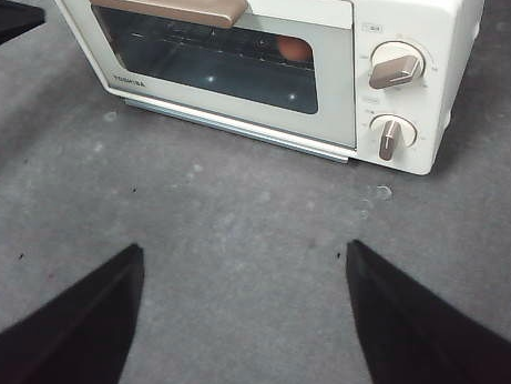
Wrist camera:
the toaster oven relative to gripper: Right 0.03 metres, then up 0.03 metres, then forward 0.26 metres
